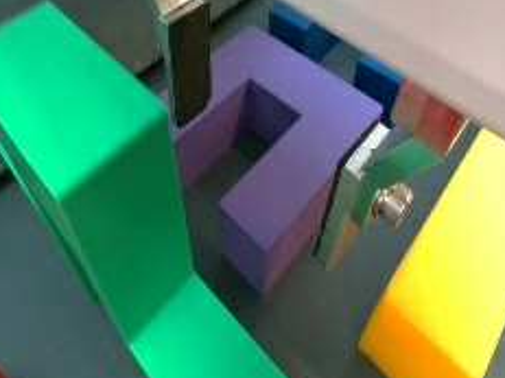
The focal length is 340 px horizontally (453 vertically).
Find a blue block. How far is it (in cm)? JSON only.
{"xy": [294, 29], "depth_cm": 22.9}
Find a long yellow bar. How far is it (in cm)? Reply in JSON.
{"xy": [440, 322], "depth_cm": 12.2}
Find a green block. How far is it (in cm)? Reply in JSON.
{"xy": [90, 145], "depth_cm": 7.7}
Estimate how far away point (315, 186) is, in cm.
16.2
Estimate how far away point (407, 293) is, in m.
0.127
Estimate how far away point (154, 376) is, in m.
0.108
